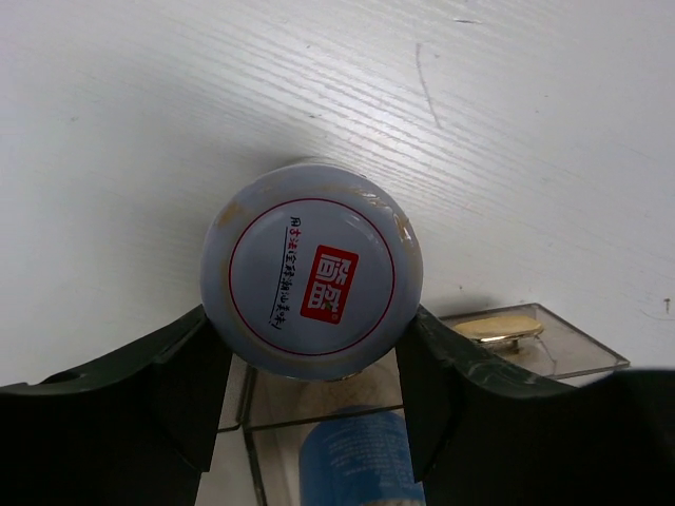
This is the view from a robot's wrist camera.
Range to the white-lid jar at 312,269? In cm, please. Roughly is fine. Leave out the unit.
11

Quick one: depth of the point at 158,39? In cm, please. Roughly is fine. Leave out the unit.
18

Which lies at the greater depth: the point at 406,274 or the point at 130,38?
point at 130,38

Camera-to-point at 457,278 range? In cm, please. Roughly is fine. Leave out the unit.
22

